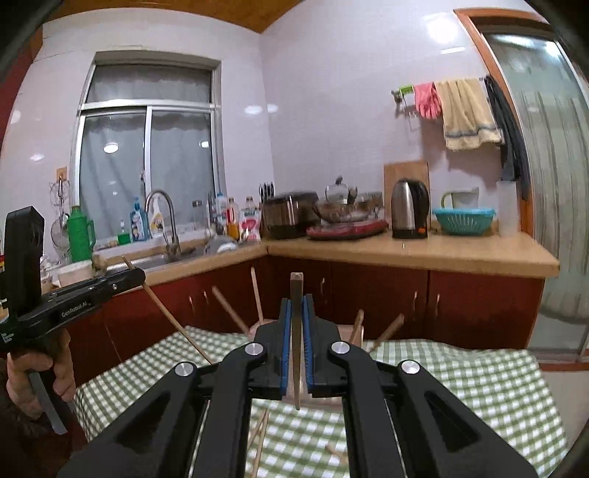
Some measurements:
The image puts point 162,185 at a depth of one hundred thirty-three centimetres.
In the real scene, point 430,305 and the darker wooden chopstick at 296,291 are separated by sixty-two centimetres, point to point.
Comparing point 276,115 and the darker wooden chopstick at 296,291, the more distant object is point 276,115.
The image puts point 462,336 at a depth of forty-nine centimetres.
